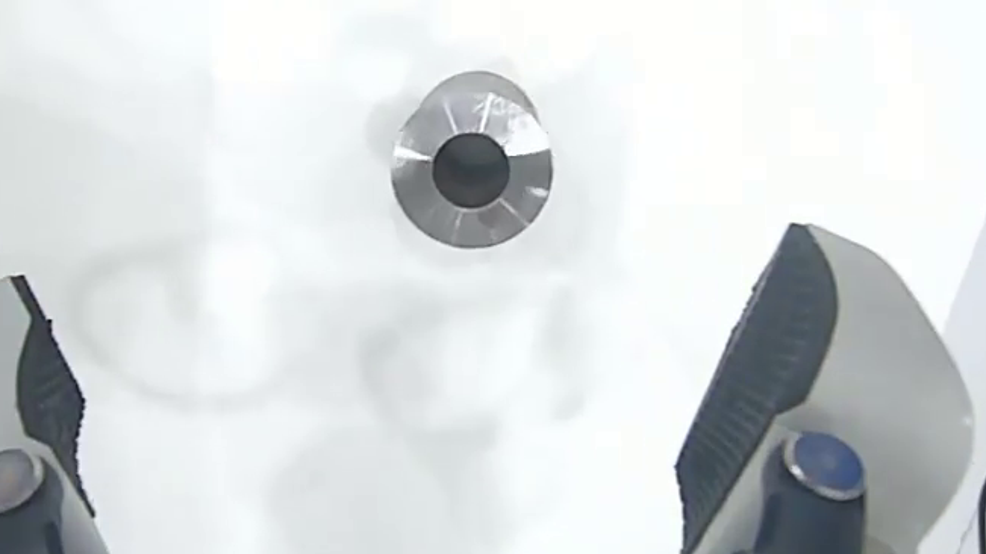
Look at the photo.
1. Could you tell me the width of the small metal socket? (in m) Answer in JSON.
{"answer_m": 0.037}
